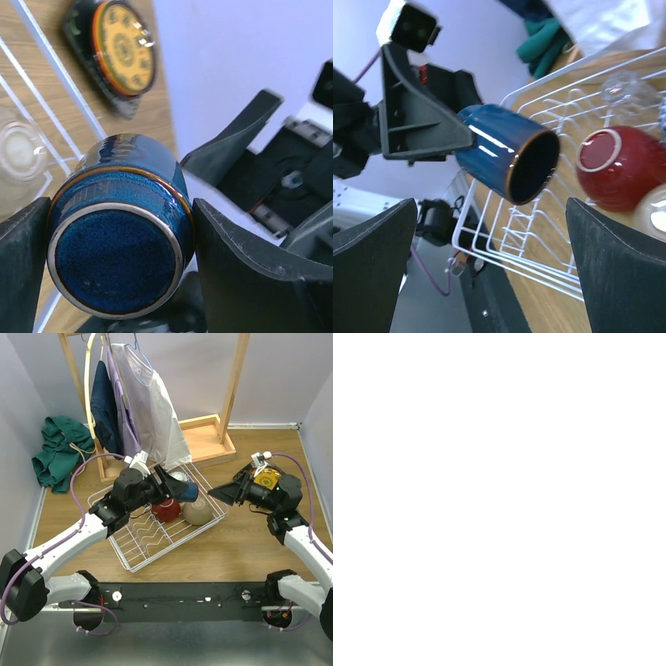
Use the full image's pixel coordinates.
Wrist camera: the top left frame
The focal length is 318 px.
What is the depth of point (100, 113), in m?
0.511
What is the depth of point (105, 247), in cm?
11.3
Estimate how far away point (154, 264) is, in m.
0.114
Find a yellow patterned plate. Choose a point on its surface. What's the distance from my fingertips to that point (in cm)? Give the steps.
Where the fingertips would meet: at (122, 206), depth: about 14.9 cm
Yellow patterned plate: at (120, 45), depth: about 51.3 cm
Ahead = object depth - fingertip depth = 51.3 - 14.9 = 36.4 cm
Right of the fingertips: about -1.9 cm
Down from the fingertips: about -21.5 cm
Total distance = sqrt(ahead^2 + right^2 + down^2) = sqrt(36.4^2 + (-1.9)^2 + (-21.5)^2) = 42.3 cm
